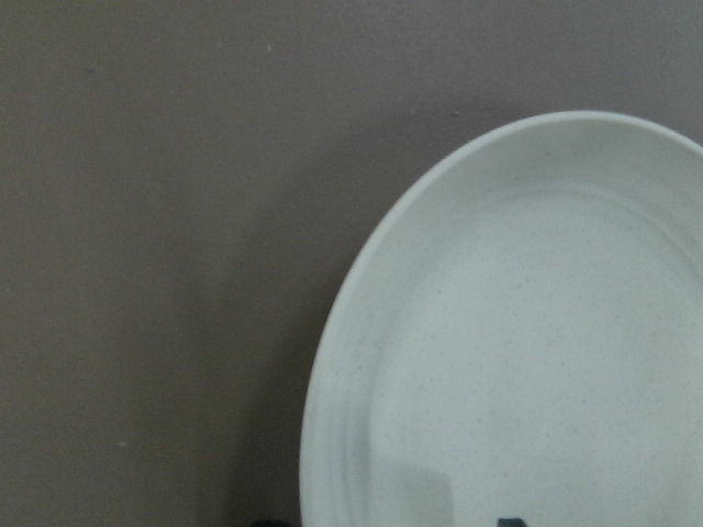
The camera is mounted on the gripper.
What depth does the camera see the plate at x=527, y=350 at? 0.169 m
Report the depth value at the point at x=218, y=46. 0.146 m
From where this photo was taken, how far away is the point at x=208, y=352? 0.138 m
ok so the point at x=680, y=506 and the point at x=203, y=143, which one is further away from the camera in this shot the point at x=680, y=506
